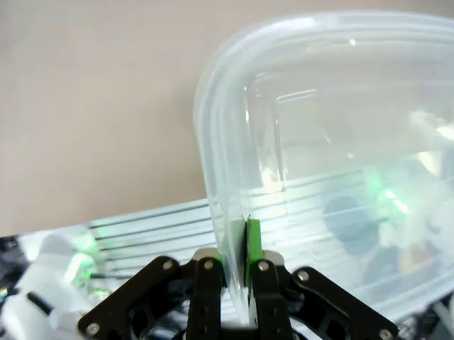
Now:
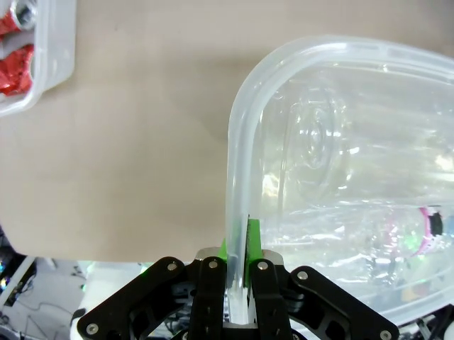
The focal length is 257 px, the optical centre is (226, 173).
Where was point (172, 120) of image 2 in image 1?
[29, 74]
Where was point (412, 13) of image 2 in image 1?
out of view
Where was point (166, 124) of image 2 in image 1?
[26, 79]
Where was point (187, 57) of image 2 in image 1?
[35, 19]
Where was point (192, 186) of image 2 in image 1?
[53, 133]
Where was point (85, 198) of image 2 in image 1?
out of view
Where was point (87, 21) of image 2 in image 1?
out of view
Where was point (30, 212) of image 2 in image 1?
out of view
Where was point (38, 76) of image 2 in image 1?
out of view
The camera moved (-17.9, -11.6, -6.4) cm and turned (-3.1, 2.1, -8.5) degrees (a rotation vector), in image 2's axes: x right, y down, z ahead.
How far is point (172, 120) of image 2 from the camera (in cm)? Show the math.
In image 1: (29, 74)
Lens distortion: too large to triangulate
Depth by eye ≈ 29.3 cm
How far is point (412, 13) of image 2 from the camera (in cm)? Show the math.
In image 1: out of view, so can't triangulate
Depth by eye ≈ 23.3 cm
